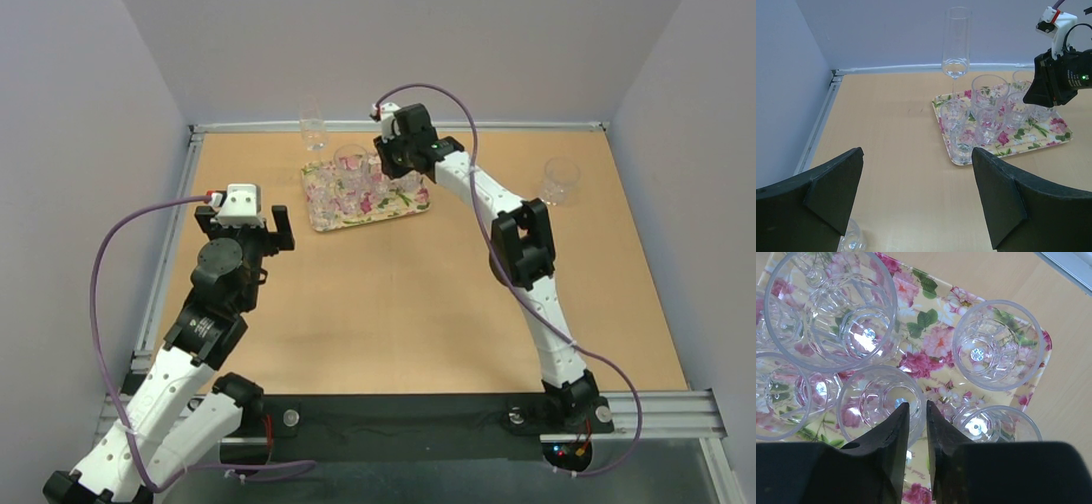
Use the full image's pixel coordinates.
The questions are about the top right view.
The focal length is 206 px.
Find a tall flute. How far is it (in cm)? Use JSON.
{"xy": [957, 42], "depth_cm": 38.2}
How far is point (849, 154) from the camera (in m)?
0.127
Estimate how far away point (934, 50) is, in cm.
63.4
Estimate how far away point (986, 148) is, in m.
0.469
